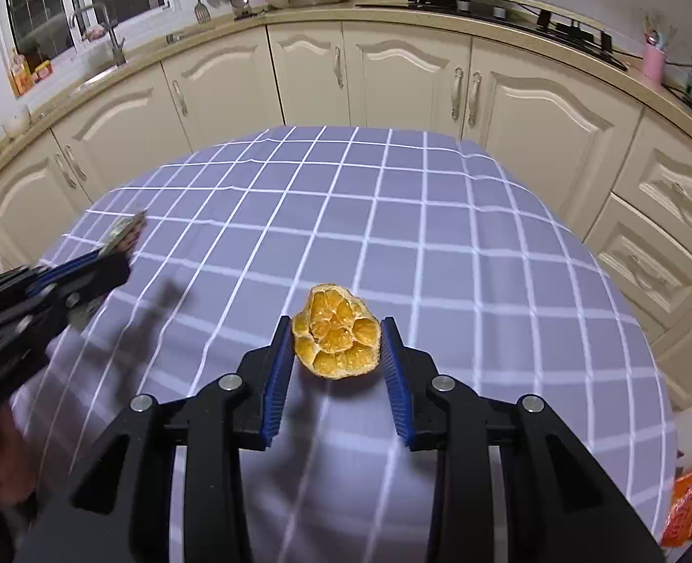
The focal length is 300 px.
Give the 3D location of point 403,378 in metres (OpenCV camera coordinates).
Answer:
(0.017, 0.029, 0.085)

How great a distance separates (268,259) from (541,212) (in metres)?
0.195

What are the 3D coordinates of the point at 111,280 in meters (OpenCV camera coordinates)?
(-0.117, 0.003, 0.119)

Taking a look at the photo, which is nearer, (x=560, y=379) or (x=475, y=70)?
(x=560, y=379)

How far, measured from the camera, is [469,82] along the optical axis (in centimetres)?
55.2

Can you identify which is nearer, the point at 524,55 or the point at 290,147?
the point at 290,147

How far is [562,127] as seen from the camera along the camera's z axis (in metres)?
0.462

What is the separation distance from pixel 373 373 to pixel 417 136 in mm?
220

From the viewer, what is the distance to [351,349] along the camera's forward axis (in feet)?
0.374

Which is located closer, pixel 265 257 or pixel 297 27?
pixel 265 257

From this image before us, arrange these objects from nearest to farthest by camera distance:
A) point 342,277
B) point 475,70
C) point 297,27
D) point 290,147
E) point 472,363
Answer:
point 472,363, point 342,277, point 290,147, point 475,70, point 297,27

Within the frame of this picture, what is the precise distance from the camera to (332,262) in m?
0.176

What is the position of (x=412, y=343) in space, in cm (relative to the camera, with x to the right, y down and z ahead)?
(3.2, 3.0, 14.3)

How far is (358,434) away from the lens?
12.0cm

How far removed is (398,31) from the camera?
0.566m

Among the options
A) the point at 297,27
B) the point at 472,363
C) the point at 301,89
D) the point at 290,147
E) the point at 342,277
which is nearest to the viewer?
the point at 472,363

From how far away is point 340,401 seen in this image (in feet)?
0.423

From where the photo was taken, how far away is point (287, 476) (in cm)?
10.9

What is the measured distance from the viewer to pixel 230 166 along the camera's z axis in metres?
0.249

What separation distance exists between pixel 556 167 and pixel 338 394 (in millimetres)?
701

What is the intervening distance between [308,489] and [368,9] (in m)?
0.921

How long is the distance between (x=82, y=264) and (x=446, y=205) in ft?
0.724
